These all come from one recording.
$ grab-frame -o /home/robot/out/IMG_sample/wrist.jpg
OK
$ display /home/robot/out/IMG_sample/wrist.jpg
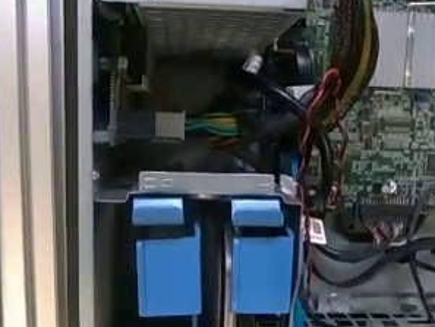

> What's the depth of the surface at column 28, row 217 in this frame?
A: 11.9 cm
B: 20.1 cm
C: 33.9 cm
C: 33.9 cm
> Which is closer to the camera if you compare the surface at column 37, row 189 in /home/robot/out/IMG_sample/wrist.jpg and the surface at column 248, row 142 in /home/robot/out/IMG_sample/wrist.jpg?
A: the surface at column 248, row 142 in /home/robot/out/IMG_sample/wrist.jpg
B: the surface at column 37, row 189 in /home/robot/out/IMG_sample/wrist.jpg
A: the surface at column 248, row 142 in /home/robot/out/IMG_sample/wrist.jpg
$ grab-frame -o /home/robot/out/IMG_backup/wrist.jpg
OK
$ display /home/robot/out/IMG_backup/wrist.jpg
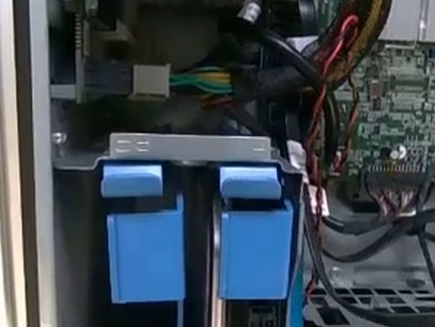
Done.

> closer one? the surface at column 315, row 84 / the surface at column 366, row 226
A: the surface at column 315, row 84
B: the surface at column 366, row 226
A: the surface at column 315, row 84
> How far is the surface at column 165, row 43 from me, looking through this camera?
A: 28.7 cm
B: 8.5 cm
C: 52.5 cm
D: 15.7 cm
A: 28.7 cm
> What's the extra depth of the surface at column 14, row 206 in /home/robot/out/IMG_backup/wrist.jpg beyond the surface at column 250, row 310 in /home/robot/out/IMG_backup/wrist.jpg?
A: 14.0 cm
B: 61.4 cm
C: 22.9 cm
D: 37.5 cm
A: 14.0 cm
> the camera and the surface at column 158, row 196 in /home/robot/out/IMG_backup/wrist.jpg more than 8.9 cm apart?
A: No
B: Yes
B: Yes
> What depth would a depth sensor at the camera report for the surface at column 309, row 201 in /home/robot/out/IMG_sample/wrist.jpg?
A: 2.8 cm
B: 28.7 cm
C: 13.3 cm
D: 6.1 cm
B: 28.7 cm
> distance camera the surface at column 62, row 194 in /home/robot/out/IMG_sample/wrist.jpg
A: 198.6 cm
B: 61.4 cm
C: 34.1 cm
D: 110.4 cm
C: 34.1 cm
